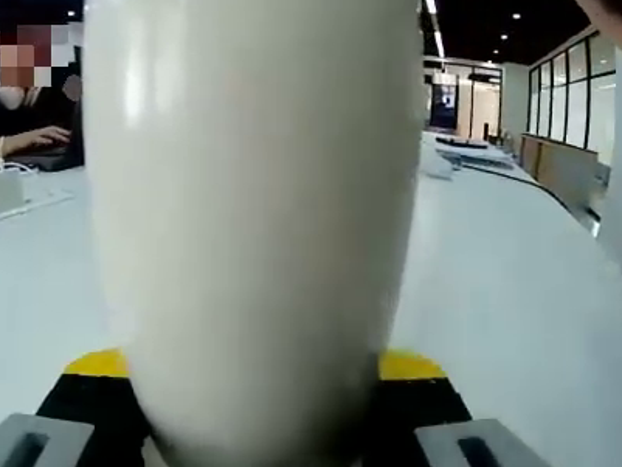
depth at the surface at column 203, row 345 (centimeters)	5.0
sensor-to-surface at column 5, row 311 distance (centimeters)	11.2
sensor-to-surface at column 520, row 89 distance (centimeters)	420.1
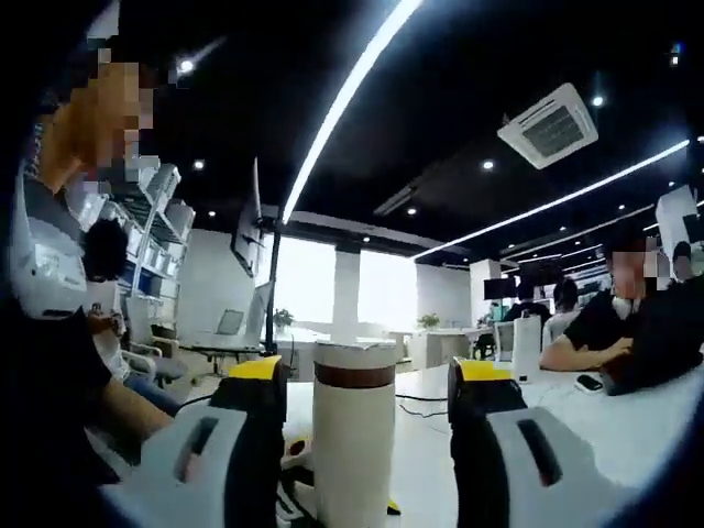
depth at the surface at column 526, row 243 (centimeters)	496.1
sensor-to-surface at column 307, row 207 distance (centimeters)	414.5
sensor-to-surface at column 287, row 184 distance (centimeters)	331.8
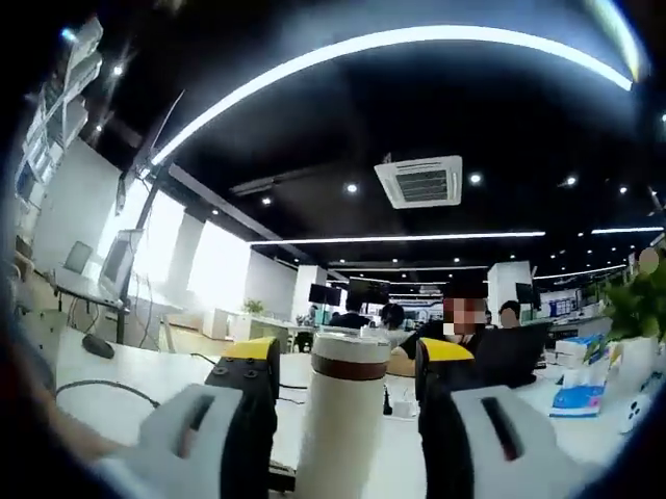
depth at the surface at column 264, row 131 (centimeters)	242.4
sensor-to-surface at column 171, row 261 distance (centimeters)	346.7
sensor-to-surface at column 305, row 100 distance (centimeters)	195.8
